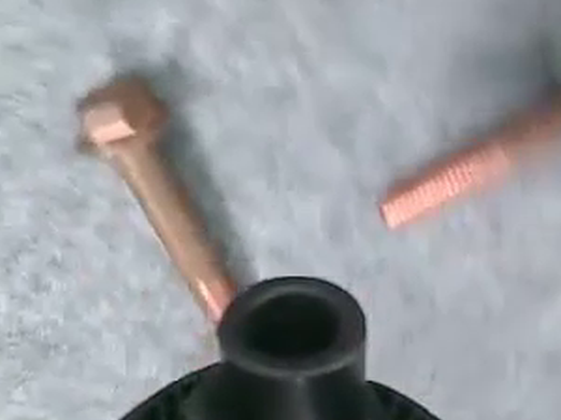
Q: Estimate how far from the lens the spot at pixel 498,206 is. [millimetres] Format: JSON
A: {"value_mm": 190}
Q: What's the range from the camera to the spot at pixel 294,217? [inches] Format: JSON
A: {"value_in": 7.7}
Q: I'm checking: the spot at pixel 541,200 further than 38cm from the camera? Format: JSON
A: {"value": false}
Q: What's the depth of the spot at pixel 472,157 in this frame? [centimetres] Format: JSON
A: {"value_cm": 17.7}
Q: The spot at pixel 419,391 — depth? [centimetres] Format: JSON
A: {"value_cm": 21.6}
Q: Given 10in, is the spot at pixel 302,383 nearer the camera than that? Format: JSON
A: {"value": true}
